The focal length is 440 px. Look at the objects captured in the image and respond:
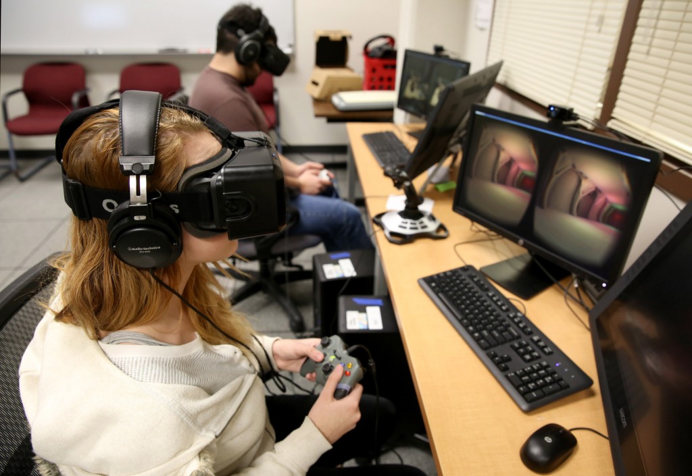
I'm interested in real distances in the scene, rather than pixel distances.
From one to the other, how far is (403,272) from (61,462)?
2.91 feet

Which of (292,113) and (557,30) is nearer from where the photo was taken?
(557,30)

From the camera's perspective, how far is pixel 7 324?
758mm

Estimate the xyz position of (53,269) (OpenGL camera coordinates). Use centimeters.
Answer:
(-59, -6, -89)

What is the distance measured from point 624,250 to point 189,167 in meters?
0.92

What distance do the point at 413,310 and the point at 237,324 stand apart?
441 mm

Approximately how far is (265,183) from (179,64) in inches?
146

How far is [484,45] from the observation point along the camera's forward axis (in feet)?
7.66

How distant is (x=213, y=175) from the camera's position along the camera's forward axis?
0.69 metres

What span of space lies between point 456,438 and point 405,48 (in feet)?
7.21

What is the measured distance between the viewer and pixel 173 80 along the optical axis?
3.72 meters

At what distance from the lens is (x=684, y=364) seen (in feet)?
2.04

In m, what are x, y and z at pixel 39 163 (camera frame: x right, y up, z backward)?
(-2.75, 0.67, -3.93)

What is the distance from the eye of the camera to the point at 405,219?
1.46 meters

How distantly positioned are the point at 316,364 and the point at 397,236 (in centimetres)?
55

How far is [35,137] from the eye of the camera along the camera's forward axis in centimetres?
394

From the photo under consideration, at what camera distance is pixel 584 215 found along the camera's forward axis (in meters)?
1.05

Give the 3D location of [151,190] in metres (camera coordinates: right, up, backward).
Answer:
(-0.29, 0.07, -0.65)

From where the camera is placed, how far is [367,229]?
2.42 meters

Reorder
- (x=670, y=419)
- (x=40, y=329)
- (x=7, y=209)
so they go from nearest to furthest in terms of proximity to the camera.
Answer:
(x=670, y=419) → (x=40, y=329) → (x=7, y=209)

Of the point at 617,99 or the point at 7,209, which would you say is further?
the point at 7,209

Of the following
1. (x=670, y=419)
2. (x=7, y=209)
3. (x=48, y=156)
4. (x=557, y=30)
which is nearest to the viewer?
(x=670, y=419)

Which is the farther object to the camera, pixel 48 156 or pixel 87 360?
pixel 48 156
